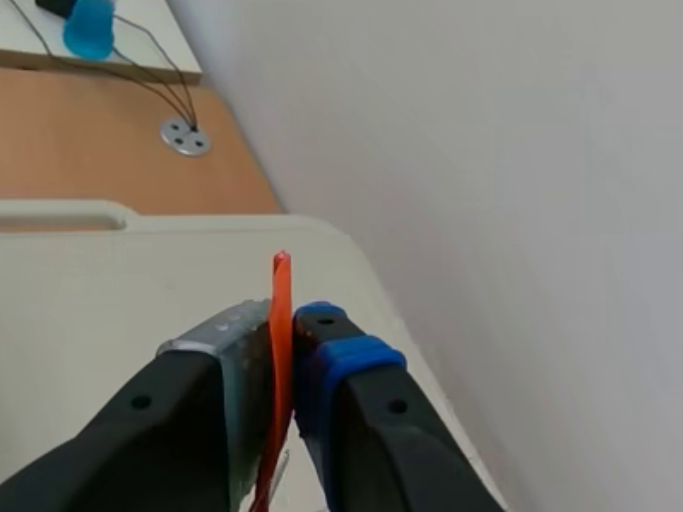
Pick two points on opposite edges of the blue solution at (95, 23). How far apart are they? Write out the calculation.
True span ≈ 6.6 cm
Edge pixels: (65, 23), (113, 23)
Span in pixels = 113 - 65 = 48 px
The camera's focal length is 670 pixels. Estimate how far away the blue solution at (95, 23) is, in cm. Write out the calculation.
Depth = focal length * true span / span in pixels = 670 * 6.6 / 48 = 92.1 cm
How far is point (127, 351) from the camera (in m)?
0.469
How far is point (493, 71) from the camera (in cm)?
66.3
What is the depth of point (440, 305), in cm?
76.5
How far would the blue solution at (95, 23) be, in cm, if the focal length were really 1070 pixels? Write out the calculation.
Depth = focal length * true span / span in pixels = 1070 * 6.6 / 48 = 147.1 cm
